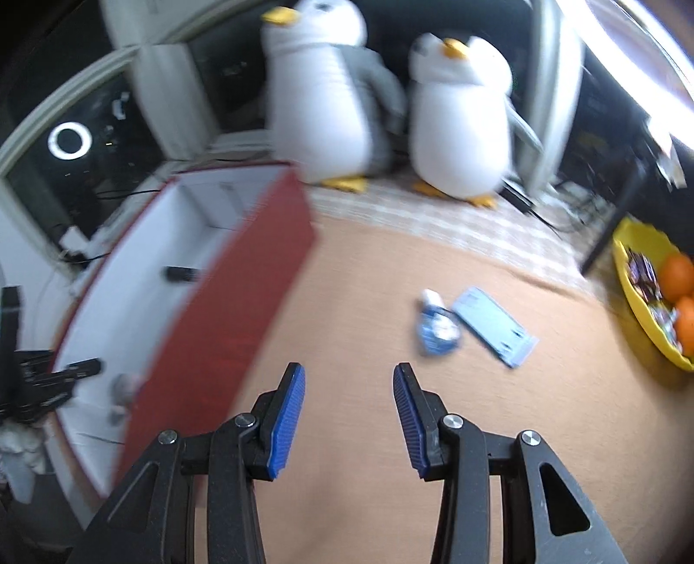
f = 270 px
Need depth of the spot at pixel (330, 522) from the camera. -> 15.1 cm
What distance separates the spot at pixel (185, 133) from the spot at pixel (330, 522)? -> 75.4 cm
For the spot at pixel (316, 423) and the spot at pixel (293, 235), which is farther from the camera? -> The spot at pixel (293, 235)
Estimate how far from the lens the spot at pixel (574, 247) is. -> 24.2 cm
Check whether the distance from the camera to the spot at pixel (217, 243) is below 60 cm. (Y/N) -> Y
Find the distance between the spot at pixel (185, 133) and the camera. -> 46.3 cm
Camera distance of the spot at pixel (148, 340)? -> 25.5 cm
